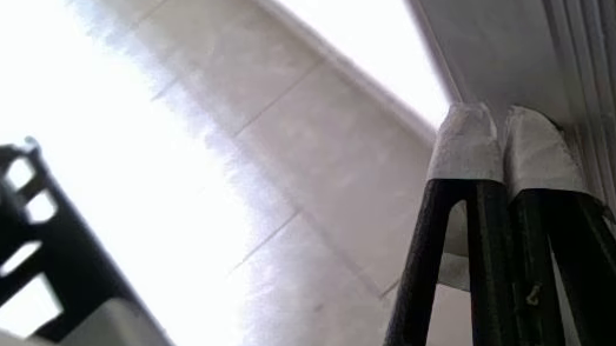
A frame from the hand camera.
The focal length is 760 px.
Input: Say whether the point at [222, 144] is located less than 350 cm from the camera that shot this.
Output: yes
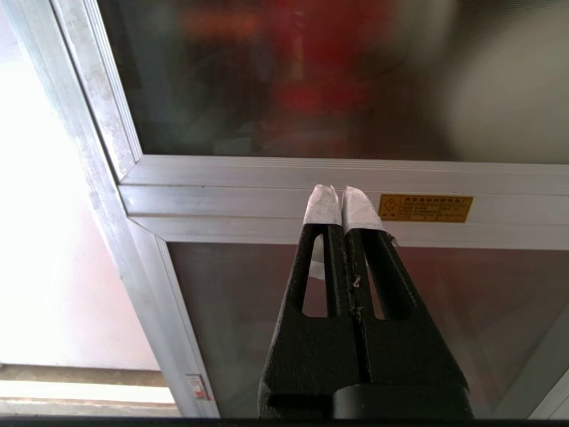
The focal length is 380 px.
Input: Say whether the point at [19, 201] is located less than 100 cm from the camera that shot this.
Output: yes
